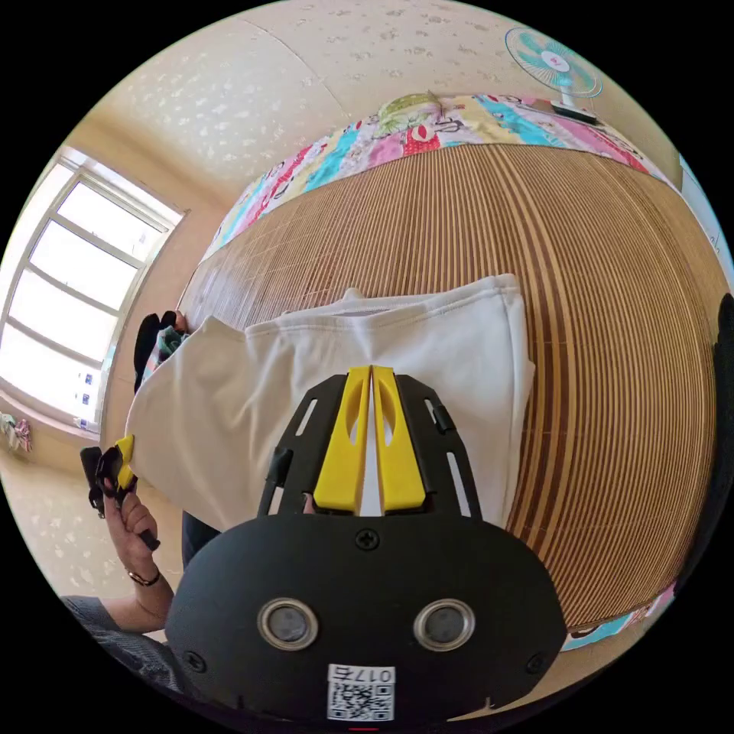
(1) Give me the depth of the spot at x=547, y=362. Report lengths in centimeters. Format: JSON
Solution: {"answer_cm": 19.3}
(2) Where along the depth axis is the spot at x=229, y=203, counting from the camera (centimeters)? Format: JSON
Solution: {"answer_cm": 145.9}
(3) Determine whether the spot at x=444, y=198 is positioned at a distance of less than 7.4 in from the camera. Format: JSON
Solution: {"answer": false}
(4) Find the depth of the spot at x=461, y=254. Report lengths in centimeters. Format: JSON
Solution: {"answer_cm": 27.1}
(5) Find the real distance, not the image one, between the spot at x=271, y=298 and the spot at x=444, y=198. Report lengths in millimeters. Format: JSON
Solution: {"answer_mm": 435}
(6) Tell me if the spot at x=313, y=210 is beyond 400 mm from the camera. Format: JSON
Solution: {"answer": true}
